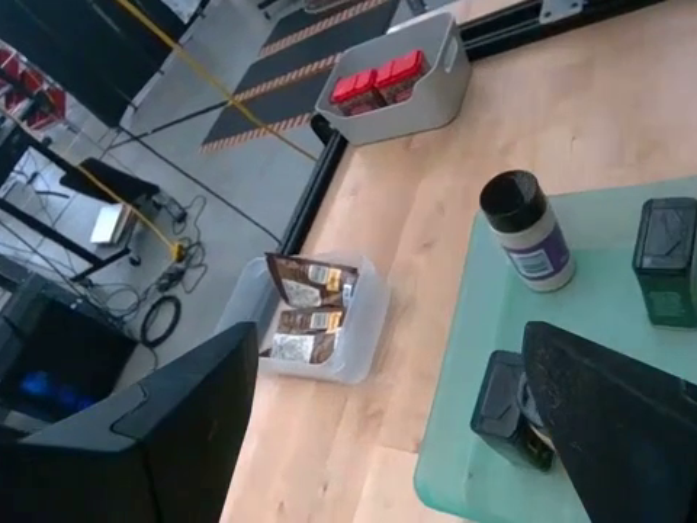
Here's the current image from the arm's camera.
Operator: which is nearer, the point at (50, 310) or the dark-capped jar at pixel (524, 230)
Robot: the dark-capped jar at pixel (524, 230)
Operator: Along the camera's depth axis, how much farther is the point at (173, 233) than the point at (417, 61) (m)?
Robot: 2.36 meters
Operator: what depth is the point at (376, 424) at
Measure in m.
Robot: 0.43 meters
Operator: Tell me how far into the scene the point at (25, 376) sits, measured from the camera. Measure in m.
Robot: 2.09 meters
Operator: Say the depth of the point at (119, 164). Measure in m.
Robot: 4.26 meters
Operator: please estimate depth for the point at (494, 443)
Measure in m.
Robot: 0.30 meters
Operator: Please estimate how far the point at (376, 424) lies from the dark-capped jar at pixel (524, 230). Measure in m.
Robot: 0.22 meters
